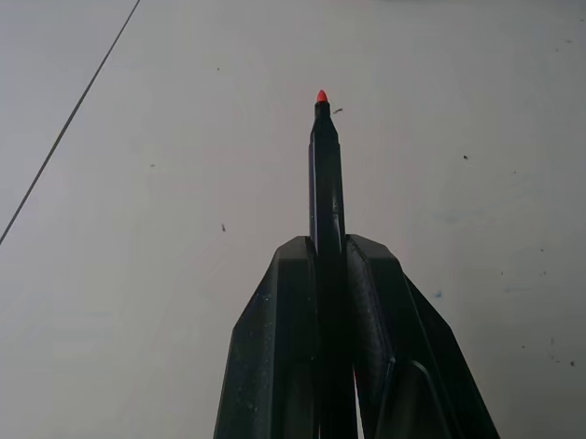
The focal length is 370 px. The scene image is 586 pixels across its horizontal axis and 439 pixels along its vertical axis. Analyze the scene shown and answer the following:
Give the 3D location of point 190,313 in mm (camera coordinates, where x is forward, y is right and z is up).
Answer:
(136, -38, -35)

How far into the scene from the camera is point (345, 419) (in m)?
0.073

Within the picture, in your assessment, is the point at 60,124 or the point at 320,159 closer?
the point at 320,159

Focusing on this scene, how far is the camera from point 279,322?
2.46 inches

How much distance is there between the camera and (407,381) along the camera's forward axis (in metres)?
0.059

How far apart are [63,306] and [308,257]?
0.371 ft

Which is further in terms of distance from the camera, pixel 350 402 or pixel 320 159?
pixel 320 159

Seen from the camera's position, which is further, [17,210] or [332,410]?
[17,210]

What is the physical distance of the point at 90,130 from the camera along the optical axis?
187 mm

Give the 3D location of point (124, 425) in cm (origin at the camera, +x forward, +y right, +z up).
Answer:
(11.7, -5.4, -6.6)

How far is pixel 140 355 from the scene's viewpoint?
0.128 metres

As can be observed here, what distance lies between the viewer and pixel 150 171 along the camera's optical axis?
173mm

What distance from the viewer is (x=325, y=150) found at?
0.100 meters

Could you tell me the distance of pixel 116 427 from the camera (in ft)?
0.383

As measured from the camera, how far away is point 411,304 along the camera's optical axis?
6.6cm

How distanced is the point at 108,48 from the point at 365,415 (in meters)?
0.242

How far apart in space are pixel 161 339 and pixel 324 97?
117 mm

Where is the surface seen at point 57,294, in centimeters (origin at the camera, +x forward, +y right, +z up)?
(14.2, -9.2, -3.0)

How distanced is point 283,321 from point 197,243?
3.82 inches

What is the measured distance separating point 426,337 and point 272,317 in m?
0.026

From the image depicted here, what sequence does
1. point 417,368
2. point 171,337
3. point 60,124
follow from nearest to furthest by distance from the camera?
1. point 417,368
2. point 171,337
3. point 60,124

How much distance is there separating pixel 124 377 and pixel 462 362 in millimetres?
111

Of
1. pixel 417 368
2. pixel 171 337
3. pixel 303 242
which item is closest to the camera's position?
pixel 417 368
